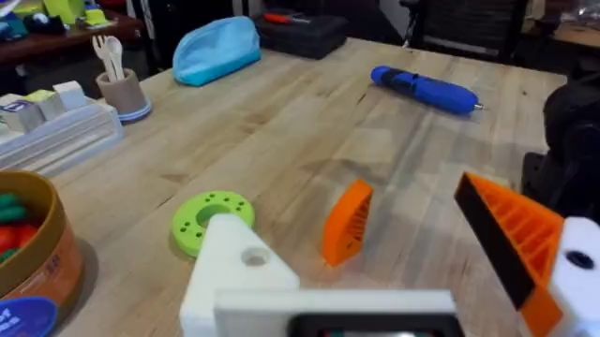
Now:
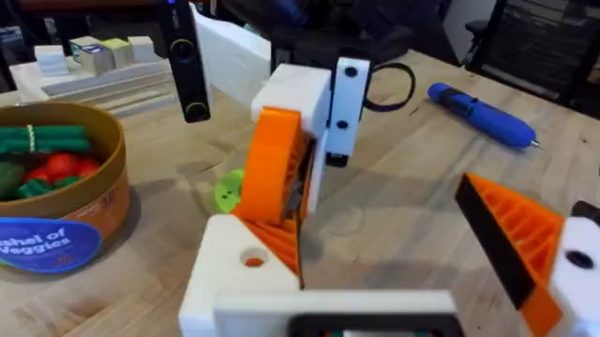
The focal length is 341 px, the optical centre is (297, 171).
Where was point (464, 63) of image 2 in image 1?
[407, 38]
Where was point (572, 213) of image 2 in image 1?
[523, 166]
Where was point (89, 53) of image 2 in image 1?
[13, 112]
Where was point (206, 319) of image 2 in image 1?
on the gripper
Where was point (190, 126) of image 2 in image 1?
[139, 163]
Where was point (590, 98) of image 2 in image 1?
[527, 48]
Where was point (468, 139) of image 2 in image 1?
[416, 115]
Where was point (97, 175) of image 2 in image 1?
[33, 243]
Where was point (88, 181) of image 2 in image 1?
[23, 253]
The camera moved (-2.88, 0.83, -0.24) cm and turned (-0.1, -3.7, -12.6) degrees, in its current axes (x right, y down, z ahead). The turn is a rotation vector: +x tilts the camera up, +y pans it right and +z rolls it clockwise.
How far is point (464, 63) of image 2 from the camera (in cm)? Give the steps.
Same point in image 1: (407, 38)
Lens distortion: small
Without the rotation = (407, 38) rotated by (0.1, 3.7, 12.6) degrees = (459, 64)
Disparity in x = 459 - 464 = -5 px, too small to triangulate
Estimated depth ≈ 179.1 cm
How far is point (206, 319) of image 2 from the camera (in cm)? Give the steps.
Same point in image 1: it moves with the camera, so can't triangulate
Estimated depth ≈ 9.2 cm
